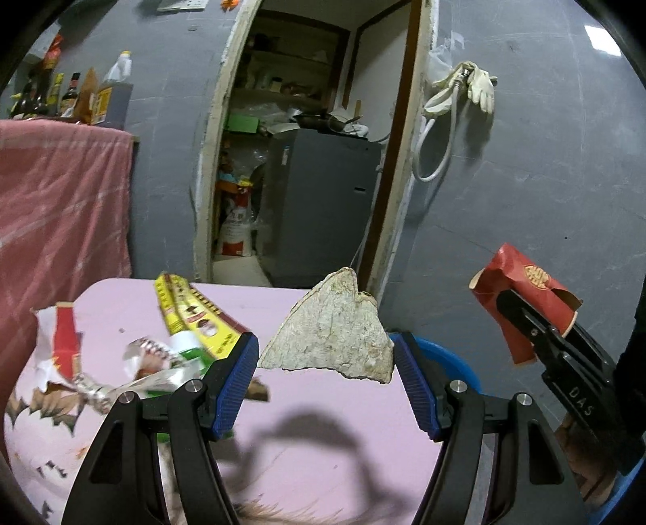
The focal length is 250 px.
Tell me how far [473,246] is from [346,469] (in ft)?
2.68

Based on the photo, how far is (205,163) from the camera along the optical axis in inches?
24.51

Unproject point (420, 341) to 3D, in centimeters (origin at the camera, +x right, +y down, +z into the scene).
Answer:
(21.7, 15.6, 51.3)

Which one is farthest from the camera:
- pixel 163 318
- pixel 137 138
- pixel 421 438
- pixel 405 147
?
pixel 405 147

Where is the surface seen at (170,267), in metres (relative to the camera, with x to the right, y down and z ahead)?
(-0.503, -0.017, 0.699)

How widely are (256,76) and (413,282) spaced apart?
189.1 centimetres

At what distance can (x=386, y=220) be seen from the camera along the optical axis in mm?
982

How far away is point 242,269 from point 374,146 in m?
1.06

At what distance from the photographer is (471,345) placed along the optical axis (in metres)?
0.73

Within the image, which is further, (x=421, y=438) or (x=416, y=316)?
(x=416, y=316)

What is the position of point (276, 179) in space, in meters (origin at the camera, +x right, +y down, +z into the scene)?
(-0.257, -0.493, 1.243)

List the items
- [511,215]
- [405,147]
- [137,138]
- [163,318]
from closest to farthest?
[163,318] → [137,138] → [511,215] → [405,147]

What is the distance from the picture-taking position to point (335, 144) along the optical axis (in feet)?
3.60

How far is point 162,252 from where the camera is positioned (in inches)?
26.29

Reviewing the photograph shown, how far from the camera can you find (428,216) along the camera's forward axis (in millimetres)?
941

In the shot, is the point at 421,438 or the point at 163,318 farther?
the point at 163,318

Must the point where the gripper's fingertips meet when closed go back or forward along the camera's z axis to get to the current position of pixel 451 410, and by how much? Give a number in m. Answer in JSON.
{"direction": "back", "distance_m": 0.067}

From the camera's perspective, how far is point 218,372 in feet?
0.27

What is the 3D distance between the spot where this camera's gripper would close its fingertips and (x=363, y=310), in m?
0.03

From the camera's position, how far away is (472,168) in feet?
2.34

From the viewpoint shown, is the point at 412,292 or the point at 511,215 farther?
the point at 412,292

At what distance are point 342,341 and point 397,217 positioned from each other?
0.92m

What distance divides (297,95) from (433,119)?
1457 millimetres

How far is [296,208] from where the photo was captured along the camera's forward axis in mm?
1160

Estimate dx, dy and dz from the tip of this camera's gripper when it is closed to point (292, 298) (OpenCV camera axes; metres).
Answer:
(-0.047, 0.005, 0.237)

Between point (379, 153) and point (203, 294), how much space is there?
1.21 meters

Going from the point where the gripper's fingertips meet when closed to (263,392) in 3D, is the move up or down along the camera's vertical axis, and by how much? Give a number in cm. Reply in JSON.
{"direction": "down", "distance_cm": 7.3}
